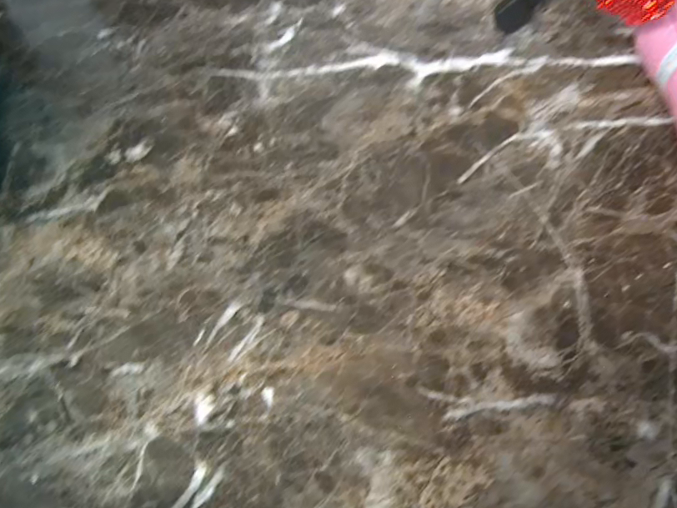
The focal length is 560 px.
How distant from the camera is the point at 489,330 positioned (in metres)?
0.247

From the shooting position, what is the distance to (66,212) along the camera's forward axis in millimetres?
374

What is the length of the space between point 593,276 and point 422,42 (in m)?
0.180

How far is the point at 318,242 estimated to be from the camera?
0.305 m

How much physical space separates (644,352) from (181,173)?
0.268m

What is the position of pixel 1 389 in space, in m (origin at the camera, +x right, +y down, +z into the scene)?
(-0.156, 0.064, 0.326)

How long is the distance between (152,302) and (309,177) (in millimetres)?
99

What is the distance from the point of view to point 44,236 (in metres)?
0.370

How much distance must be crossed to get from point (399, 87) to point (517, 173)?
0.093m

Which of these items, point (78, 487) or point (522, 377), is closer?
point (522, 377)

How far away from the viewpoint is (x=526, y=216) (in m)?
0.270

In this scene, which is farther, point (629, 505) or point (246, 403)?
point (246, 403)

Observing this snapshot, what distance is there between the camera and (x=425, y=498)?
22.1 centimetres

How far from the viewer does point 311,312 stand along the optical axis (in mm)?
286

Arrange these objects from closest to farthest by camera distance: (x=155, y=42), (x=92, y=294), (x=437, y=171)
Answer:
(x=437, y=171)
(x=92, y=294)
(x=155, y=42)

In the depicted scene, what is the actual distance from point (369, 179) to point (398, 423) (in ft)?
0.418

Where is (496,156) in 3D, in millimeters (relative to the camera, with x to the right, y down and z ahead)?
(85, -48, 294)

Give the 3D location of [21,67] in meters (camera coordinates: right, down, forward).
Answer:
(-0.194, -0.109, 0.457)

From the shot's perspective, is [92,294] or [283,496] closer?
[283,496]

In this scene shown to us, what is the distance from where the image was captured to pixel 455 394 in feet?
0.783

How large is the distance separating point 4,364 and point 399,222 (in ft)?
0.678

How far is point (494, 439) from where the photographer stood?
8.75 inches

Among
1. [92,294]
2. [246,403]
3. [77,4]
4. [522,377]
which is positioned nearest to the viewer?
[522,377]
